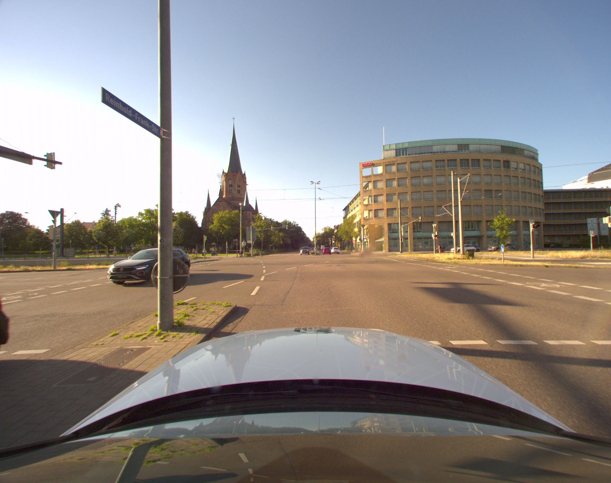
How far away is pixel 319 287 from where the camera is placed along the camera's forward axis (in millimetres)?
7921

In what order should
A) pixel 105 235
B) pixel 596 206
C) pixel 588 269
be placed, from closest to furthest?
pixel 588 269
pixel 105 235
pixel 596 206

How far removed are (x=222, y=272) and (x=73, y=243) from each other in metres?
101

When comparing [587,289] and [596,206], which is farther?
[596,206]

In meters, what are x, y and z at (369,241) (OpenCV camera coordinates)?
(17.22, 0.52, 66.09)

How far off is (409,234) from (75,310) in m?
55.5

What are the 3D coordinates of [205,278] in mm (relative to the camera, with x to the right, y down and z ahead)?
(-5147, 1866, 11269)

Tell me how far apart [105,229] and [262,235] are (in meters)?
36.3

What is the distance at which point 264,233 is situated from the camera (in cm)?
6972

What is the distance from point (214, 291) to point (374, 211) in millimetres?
52284

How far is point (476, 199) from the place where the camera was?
5188cm

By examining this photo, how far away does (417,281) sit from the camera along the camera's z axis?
877 centimetres

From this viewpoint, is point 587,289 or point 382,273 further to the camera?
point 382,273

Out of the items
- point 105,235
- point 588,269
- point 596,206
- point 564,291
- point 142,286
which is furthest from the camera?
point 596,206

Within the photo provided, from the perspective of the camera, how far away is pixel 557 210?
6590cm

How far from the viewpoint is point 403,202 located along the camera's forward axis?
175 ft

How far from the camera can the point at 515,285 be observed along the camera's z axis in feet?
25.1

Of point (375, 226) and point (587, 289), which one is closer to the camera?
point (587, 289)

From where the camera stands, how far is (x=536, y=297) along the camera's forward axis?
20.0 ft

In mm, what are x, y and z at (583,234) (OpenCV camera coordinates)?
(78811, -1662, 65756)

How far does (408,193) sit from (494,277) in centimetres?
4813

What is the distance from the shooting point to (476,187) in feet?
170

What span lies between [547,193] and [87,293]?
97.4 metres
